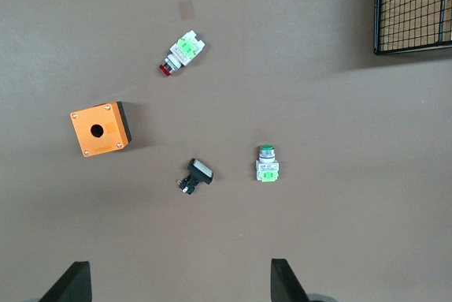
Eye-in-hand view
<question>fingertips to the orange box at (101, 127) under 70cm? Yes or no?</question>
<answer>yes</answer>
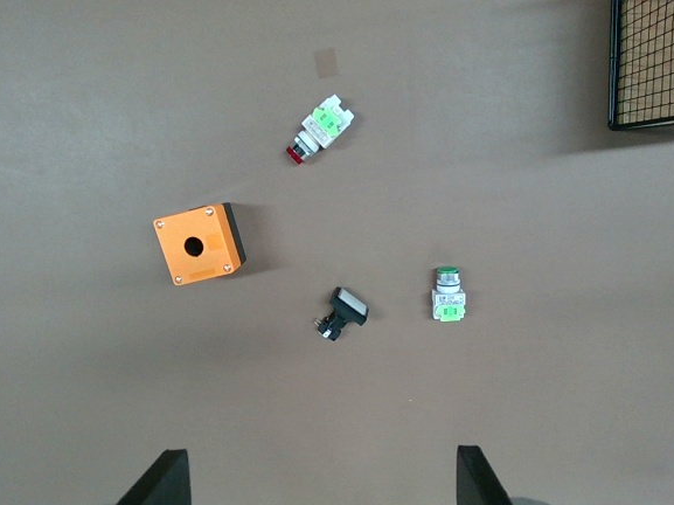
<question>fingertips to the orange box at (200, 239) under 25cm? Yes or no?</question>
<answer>no</answer>
